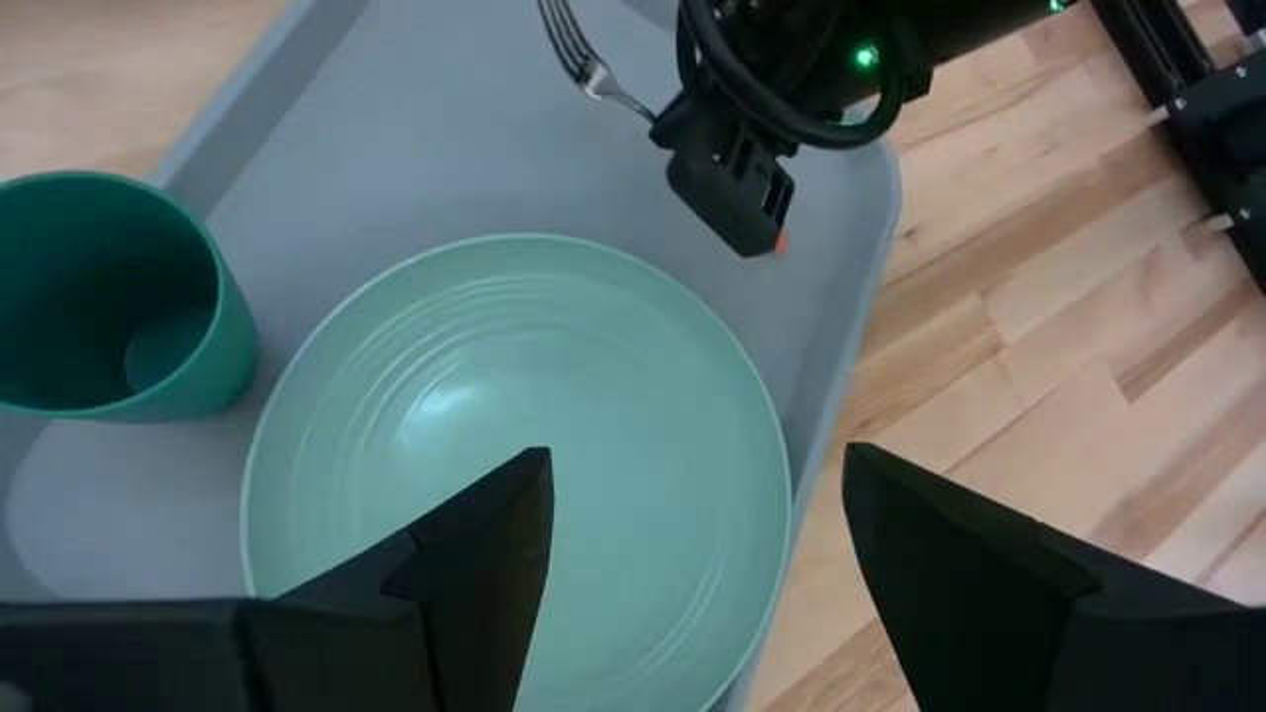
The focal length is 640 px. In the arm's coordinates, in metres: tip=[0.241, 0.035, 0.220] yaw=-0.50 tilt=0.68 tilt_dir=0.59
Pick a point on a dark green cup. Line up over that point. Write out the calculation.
Dark green cup: pixel (125, 315)
Spot straight below the gripper: (500, 504)
Gap right in the image ≈ -0.165 m
Gap up in the image ≈ 0.077 m
Image right, in the arm's axes = (cos(yaw), sin(yaw)) = (cos(-0.50), sin(-0.50)) = (0.878, -0.479)
Image up, in the arm's axes = (-sin(yaw), cos(yaw)) = (0.479, 0.878)
Move = gap right * image right + gap up * image up = -0.165 * (0.878, -0.479) + 0.077 * (0.479, 0.878) = (-0.108, 0.147) m
Target = tip + move = (0.241, 0.035) + (-0.108, 0.147) = (0.133, 0.182) m
Length of the move = sqrt((-0.108)^2 + 0.147^2) = 0.182 m
Lined up already (within 0.02 m)? 0.182 >= 0.02, so no
